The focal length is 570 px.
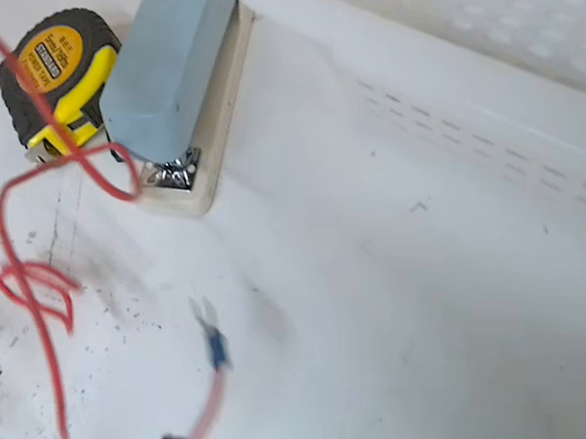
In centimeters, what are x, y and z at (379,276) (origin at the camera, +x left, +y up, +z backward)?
(-2.9, -1.9, -25.0)

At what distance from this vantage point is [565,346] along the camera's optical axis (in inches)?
9.29

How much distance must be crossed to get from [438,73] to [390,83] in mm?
12

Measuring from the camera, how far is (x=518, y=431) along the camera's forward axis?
227 mm

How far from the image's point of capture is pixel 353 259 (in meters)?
0.254

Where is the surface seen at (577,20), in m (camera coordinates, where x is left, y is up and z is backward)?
(-0.113, 0.081, -0.285)

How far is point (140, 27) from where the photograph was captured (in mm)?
240

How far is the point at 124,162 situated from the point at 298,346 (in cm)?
11.7

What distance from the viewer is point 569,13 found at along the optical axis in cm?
28.7

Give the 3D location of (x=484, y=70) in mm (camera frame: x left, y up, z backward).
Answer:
(-43, 35, -157)

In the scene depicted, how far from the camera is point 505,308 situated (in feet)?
0.796

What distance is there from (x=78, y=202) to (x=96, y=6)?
132 millimetres

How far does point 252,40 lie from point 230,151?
6.4 centimetres

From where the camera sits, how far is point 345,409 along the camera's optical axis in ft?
0.760

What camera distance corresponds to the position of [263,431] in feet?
0.753

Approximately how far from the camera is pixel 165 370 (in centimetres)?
24.0

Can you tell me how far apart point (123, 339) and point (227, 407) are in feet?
0.167

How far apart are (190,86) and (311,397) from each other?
12.0 cm
